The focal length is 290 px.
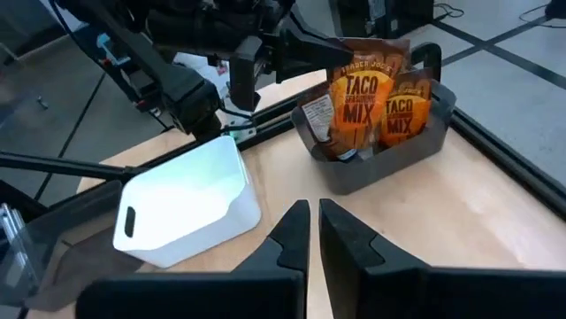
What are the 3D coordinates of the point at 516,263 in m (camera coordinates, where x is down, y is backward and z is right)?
(0.102, -0.284, 0.233)

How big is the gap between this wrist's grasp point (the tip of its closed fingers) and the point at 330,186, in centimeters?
29.8

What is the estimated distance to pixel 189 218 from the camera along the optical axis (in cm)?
46.7

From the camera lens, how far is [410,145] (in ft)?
1.23

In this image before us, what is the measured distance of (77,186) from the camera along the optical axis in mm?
2298

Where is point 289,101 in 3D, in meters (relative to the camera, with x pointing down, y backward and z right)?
(-0.119, -0.570, 0.011)

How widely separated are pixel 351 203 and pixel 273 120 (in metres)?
0.24

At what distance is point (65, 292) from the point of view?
1.365 ft

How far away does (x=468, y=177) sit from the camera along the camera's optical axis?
0.36m

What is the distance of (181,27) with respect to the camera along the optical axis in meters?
0.28

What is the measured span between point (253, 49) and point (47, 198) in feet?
9.38

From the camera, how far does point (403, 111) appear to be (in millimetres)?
372

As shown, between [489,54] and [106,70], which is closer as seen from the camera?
[489,54]

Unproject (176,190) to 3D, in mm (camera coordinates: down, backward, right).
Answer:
(48, -483, -181)

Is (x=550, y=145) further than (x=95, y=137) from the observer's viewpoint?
No

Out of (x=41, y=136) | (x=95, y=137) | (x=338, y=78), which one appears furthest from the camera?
(x=41, y=136)

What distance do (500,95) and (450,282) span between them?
191.0 cm

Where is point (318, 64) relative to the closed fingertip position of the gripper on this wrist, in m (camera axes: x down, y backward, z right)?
(-0.116, -0.180, 0.025)

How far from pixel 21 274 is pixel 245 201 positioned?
1.219ft

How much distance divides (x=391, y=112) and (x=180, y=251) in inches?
13.44

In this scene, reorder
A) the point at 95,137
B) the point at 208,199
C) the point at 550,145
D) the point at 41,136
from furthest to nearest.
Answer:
the point at 41,136, the point at 95,137, the point at 550,145, the point at 208,199

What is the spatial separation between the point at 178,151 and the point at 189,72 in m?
0.19

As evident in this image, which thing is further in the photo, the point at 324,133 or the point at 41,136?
the point at 41,136

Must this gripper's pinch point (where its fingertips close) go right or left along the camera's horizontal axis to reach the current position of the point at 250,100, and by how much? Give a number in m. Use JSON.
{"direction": "left", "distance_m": 0.039}

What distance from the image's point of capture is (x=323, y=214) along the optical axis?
9.0 centimetres

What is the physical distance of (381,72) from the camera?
0.29 meters

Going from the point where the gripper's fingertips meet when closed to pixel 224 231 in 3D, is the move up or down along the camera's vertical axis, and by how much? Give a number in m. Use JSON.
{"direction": "down", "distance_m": 0.078}
